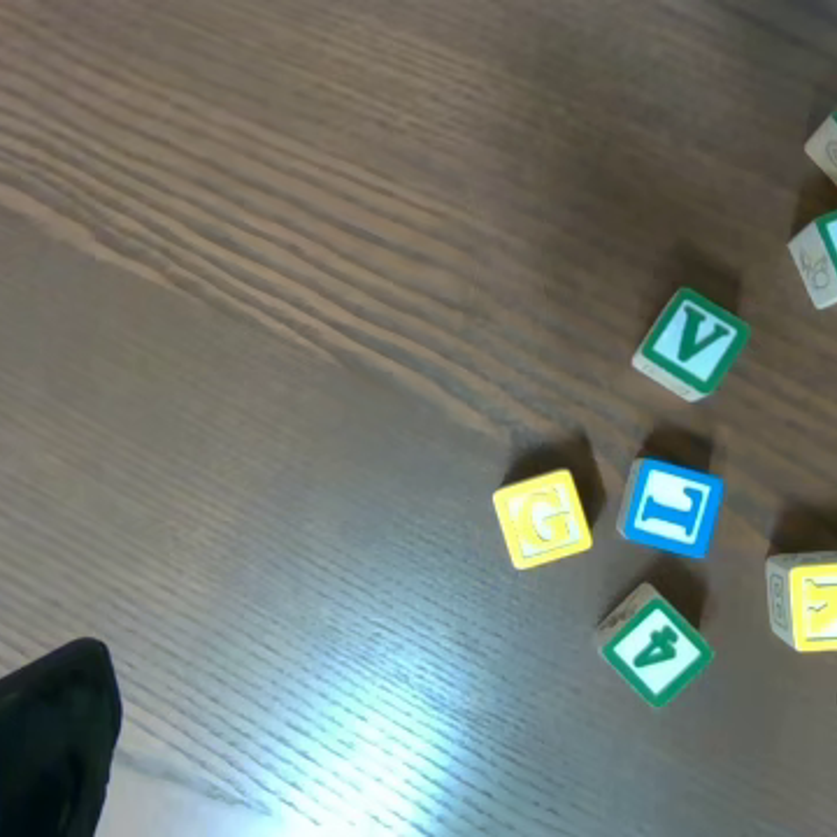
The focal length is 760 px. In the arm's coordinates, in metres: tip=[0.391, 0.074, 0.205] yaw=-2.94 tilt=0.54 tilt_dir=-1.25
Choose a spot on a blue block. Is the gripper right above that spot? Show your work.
Blue block: at (670, 503)
Going straight down, the gripper lands at: (503, 550)
Gap right in the image ≈ 0.060 m
Gap up in the image ≈ 0.018 m
Image right, in the arm's axes = (cos(yaw), sin(yaw)) = (cos(-2.94), sin(-2.94)) = (-0.980, -0.200)
Image up, in the arm's axes = (-sin(yaw), cos(yaw)) = (0.200, -0.980)
Move = gap right × image right + gap up × image up = 0.060 × (-0.980, -0.200) + 0.018 × (0.200, -0.980) = (-0.055, -0.030) m
Target = tip + move = (0.391, 0.074) + (-0.055, -0.030) = (0.336, 0.044) m
Length of the move = √((-0.055)² + (-0.030)²) = 0.063 m
Lined up (within 0.02 m)? 0.063 ≥ 0.02, so no
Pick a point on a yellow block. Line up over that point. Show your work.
Yellow block: at (538, 503)
Going straight down, the gripper lands at: (503, 550)
Gap right in the image ≈ 0.012 m
Gap up in the image ≈ 0.018 m
Image right, in the arm's axes = (cos(yaw), sin(yaw)) = (cos(-2.94), sin(-2.94)) = (-0.980, -0.200)
Image up, in the arm's axes = (-sin(yaw), cos(yaw)) = (0.200, -0.980)
Move = gap right × image right + gap up × image up = 0.012 × (-0.980, -0.200) + 0.018 × (0.200, -0.980) = (-0.008, -0.020) m
Target = tip + move = (0.391, 0.074) + (-0.008, -0.020) = (0.383, 0.054) m
Length of the move = √((-0.008)² + (-0.020)²) = 0.022 m
Already lined up (within 0.02 m)? 0.022 ≥ 0.02, so no
